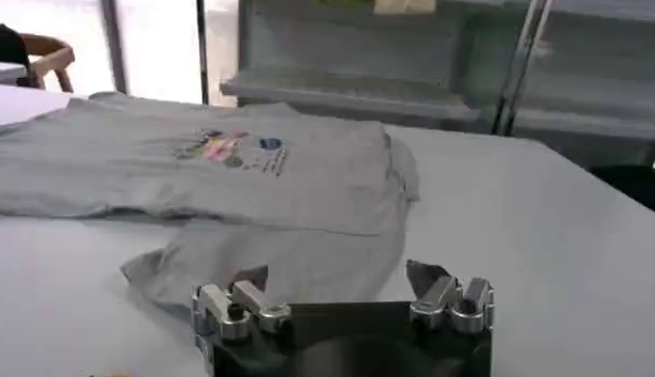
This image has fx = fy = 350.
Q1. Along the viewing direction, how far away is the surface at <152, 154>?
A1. About 462 millimetres

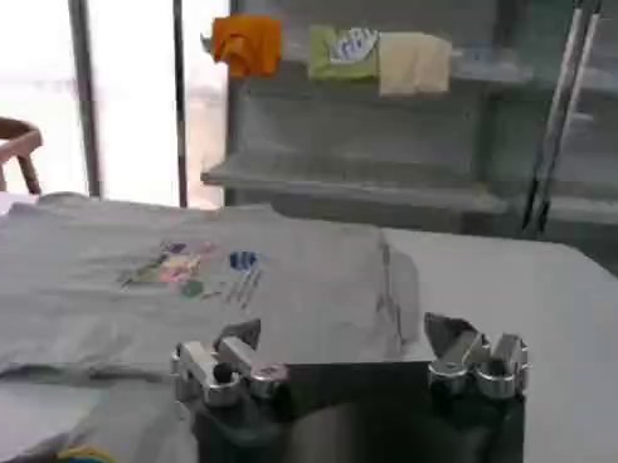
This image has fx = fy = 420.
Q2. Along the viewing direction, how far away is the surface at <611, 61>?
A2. About 1361 millimetres

